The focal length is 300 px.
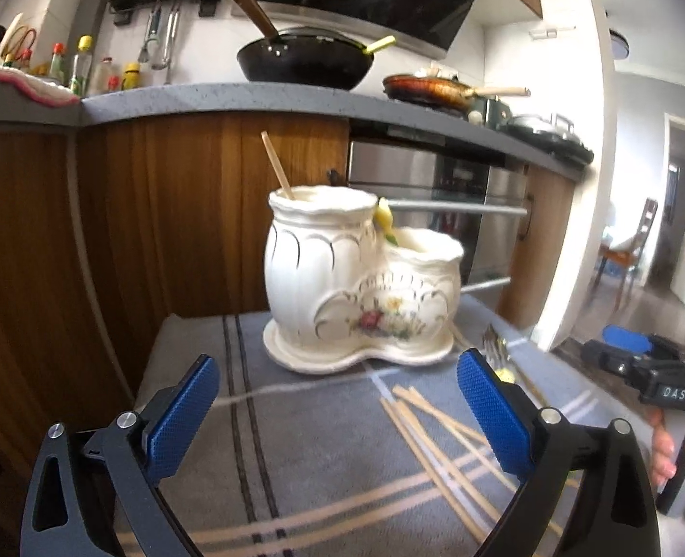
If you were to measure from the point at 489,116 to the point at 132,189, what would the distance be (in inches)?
50.70

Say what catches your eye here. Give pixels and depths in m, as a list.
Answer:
- desk [320,460]: 0.175 m
- holder [359,287]: 0.214 m

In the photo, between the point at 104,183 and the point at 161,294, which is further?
the point at 161,294

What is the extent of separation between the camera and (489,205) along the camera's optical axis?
27.09 inches

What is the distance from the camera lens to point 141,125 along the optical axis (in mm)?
318

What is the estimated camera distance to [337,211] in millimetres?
190

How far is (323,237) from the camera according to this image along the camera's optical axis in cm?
19.7

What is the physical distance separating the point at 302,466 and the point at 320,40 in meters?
0.70

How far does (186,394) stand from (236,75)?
3.389 feet

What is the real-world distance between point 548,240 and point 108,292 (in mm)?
1287

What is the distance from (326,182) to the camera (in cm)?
48.8

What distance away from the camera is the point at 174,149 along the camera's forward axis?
35.9cm

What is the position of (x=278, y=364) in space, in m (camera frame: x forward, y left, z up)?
(0.263, 0.059, -0.080)

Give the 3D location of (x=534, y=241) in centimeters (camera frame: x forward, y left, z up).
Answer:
(85.7, -65.7, 12.3)

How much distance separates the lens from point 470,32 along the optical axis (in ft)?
3.31

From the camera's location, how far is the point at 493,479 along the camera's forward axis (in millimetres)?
156

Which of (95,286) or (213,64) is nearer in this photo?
(95,286)

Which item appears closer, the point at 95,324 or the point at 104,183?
the point at 104,183
